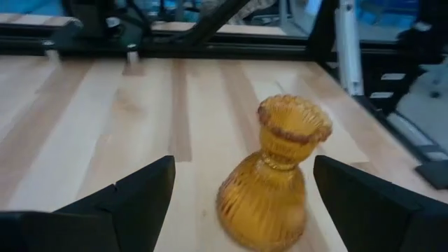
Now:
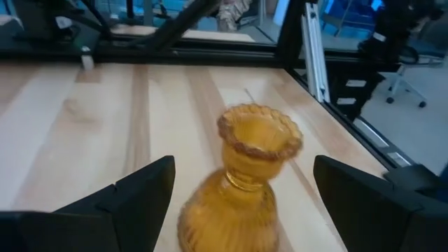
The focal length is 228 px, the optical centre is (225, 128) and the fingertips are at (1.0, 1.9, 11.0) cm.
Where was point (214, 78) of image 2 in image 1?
[247, 72]
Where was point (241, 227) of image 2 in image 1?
[274, 203]
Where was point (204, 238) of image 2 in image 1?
[239, 212]
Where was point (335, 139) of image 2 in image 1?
[366, 133]
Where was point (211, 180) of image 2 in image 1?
[248, 161]
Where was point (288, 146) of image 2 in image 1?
[318, 132]
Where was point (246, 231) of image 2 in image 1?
[278, 207]
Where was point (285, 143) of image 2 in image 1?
[316, 129]
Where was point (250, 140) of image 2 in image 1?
[284, 125]
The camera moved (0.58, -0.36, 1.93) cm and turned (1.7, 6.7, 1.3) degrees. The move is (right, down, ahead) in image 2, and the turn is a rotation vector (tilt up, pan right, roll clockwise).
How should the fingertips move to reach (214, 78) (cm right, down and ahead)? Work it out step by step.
Same point in image 1: (247, 72)
Lens distortion: small
Without the rotation = (247, 72) rotated by (-1.7, -6.7, -1.3) degrees = (219, 79)
Shift in x = 219 - 214 = 5 px, too small to triangulate
Depth by eye ≈ 33.4 cm
Right of the camera = (x - centre x) × depth / focal length = (214 - 225) × 33.4 / 228 = -1.6 cm
Down from the camera = (y - centre y) × depth / focal length = (78 - 128) × 33.4 / 228 = -7.3 cm
Offset = (right, down, depth) - fingertips = (-1.6, -7.3, 33.4) - (1.0, 1.9, 11.0) = (-2.6, -9.2, 22.4) cm
Between the fingers? no
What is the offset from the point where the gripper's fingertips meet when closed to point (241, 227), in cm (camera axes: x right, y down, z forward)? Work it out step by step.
Same point in image 1: (274, 203)
Lens distortion: small
Without the rotation = (274, 203) rotated by (-1.7, -6.7, -1.3) degrees = (249, 208)
Shift in y = 208 - 227 = -19 px
Pixels from centre = 208 - 128 = 80 px
Depth = (focal length × move down - pixels from centre × move ahead) / shift = (228 × (-0.36) - 80 × 1.93) / (-19) = (-82.08 - 154.4) / (-19) = -236.48 / (-19) = 12.4 cm
Right of the camera = (x - centre x) × depth / focal length = (241 - 225) × 12.4 / 228 = 0.9 cm
Down from the camera = (y - centre y) × depth / focal length = (227 - 128) × 12.4 / 228 = 5.4 cm
Offset = (right, down, depth) - fingertips = (0.9, 5.4, 12.4) - (1.0, 1.9, 11.0) = (-0.1, 3.5, 1.4) cm
Between the fingers? no
